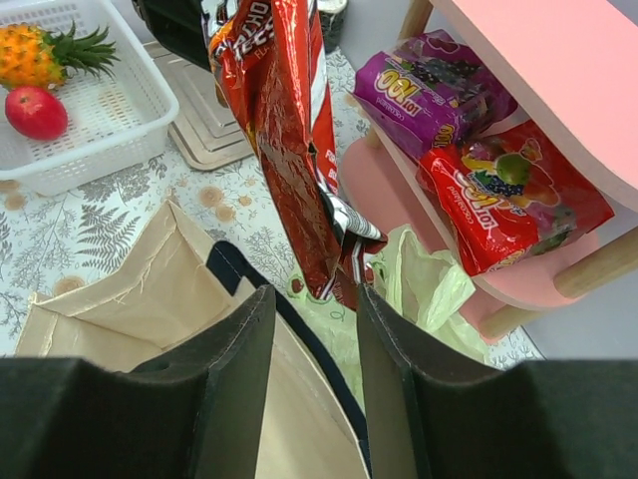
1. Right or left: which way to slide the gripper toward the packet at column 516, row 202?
Right
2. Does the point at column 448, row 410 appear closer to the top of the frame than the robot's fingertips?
No
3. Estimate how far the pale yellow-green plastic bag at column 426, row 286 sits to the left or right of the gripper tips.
Right 11.2 centimetres
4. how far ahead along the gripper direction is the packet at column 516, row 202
19.0 centimetres
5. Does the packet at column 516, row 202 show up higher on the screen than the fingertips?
Yes
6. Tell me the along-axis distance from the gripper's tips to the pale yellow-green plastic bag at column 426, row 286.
14.7 centimetres
